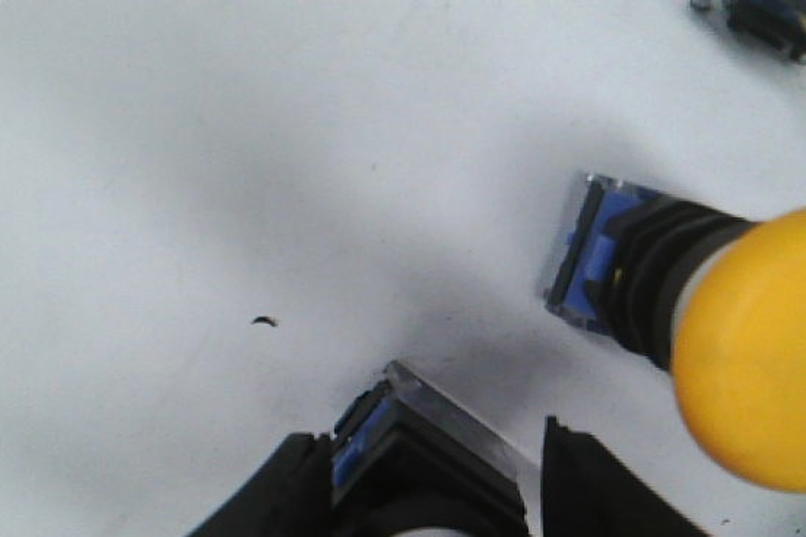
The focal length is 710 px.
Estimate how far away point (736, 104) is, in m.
0.155
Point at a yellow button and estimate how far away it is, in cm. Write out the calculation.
Location: (786, 371)
Edge pixels: (786, 216), (786, 489)
Size in the image = 489 − 216 = 273 px
Actual size ≈ 3.5 cm
Distance from the camera = focal length × actual size / size in the image = 710 × 3.5 / 273 = 9.1 cm
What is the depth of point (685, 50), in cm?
15.1
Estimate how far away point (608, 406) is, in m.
0.170
